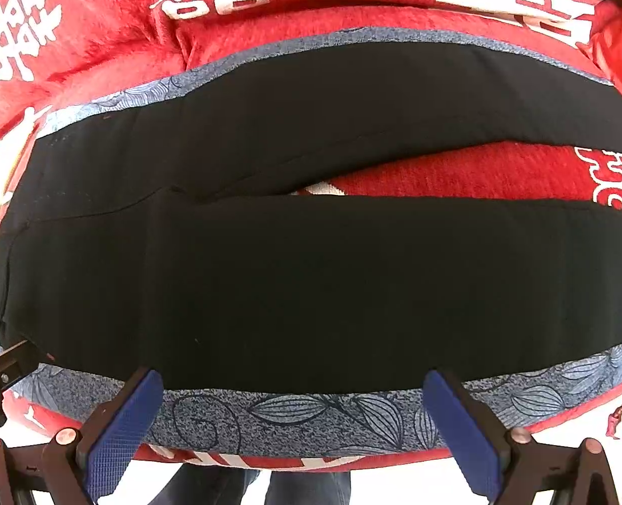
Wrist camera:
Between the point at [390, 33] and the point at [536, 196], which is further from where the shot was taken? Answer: My answer is the point at [390, 33].
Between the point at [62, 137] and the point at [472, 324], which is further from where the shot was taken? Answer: My answer is the point at [62, 137].
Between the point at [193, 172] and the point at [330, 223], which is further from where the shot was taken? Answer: My answer is the point at [193, 172].
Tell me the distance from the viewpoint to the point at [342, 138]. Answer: 0.203 metres, roughly.
